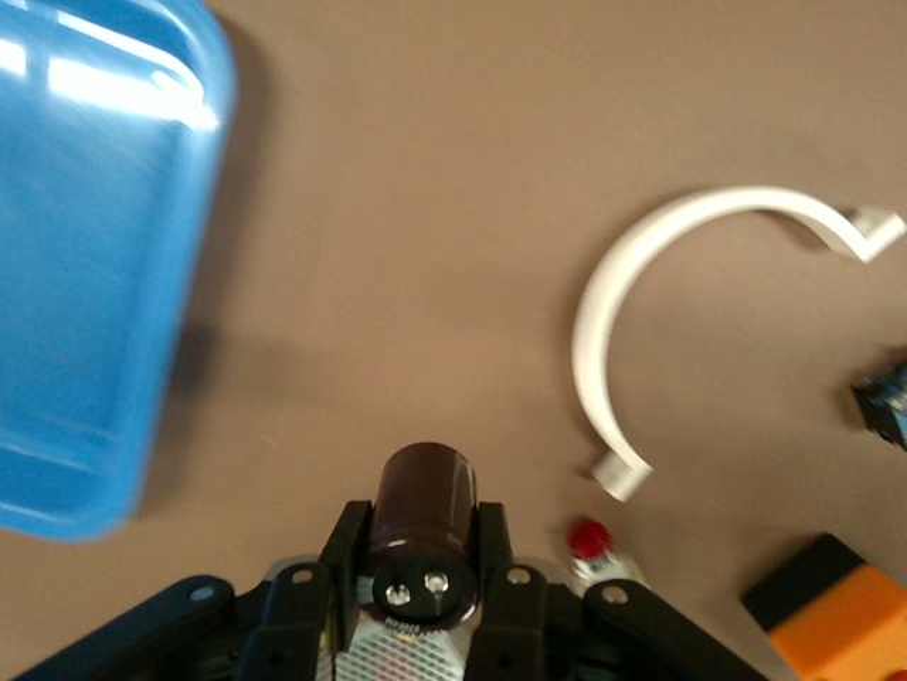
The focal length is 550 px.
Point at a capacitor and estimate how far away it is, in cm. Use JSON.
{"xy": [424, 528], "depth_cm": 13.3}
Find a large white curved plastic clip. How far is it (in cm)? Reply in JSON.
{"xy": [598, 315], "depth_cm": 26.9}
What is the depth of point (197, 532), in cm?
30.8
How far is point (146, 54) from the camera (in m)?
0.245
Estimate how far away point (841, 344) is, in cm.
30.3
